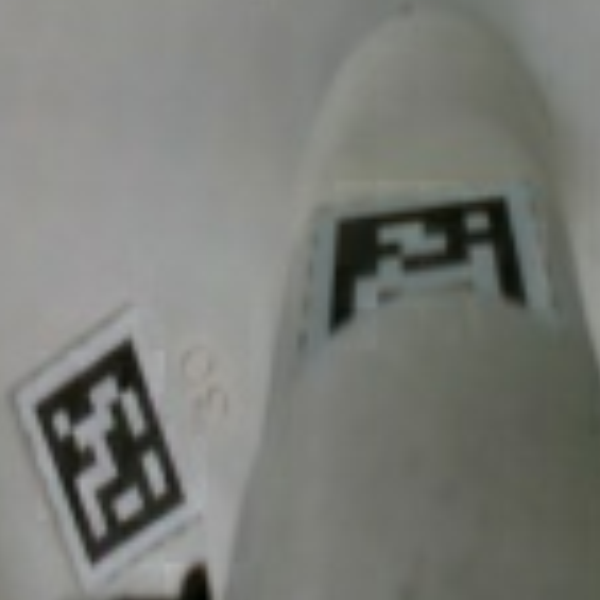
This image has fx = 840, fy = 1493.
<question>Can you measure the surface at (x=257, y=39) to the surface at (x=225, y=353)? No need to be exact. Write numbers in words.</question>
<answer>four centimetres</answer>
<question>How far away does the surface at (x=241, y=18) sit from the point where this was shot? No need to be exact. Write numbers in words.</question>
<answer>fifteen centimetres</answer>
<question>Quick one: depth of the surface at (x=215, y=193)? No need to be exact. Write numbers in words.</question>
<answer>fifteen centimetres</answer>
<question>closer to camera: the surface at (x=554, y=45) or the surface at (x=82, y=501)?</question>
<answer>the surface at (x=554, y=45)</answer>
